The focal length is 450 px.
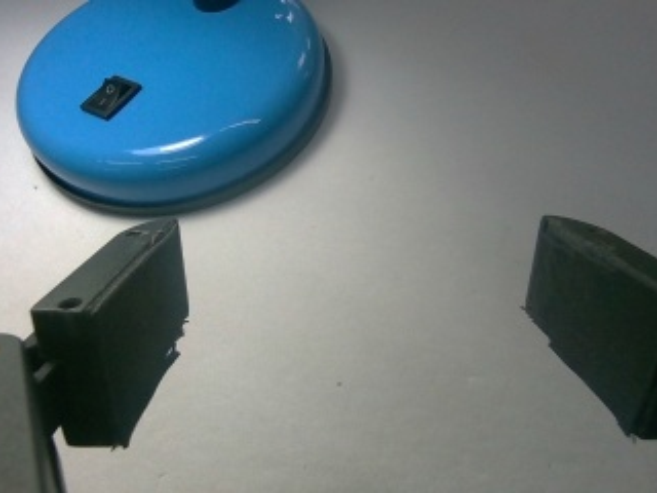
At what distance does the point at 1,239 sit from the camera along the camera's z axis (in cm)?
18.0

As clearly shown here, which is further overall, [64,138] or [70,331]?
[64,138]

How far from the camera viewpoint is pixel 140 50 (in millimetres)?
194

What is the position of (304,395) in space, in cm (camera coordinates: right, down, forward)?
(-0.8, 4.7, 14.2)

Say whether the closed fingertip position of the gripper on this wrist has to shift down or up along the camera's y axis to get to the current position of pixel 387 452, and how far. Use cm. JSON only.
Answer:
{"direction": "down", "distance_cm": 5.5}

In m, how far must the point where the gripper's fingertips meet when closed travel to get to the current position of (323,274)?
0.050

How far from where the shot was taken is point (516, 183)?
6.88 inches

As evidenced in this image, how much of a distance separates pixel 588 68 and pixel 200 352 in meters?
0.207

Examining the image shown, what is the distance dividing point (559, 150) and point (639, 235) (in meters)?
0.045

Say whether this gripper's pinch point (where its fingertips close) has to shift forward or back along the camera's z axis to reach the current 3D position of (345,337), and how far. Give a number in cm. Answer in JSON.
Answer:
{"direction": "forward", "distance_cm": 3.7}

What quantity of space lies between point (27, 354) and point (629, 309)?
0.093 metres

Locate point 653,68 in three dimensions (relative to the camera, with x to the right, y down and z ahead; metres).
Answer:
(0.147, -0.080, 0.201)

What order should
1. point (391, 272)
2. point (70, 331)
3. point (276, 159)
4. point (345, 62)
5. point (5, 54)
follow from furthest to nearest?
point (5, 54)
point (345, 62)
point (276, 159)
point (391, 272)
point (70, 331)

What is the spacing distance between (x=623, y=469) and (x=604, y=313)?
3.09 inches

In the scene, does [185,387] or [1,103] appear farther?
[1,103]

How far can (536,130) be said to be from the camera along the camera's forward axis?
0.616 feet

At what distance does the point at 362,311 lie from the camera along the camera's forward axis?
0.154 m

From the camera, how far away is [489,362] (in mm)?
142

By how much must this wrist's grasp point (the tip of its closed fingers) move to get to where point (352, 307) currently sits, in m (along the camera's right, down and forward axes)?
(0.000, 0.015, 0.042)

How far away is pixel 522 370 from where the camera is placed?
140 millimetres

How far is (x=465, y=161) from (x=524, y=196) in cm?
2.7

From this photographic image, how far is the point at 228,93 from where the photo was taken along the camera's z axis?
0.585 ft

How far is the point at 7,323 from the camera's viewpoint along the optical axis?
16.2 cm

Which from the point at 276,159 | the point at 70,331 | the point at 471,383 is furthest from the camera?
the point at 276,159

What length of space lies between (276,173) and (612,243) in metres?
0.131

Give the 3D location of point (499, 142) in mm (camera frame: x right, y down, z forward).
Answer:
(71, -43, 186)

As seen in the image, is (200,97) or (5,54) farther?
(5,54)
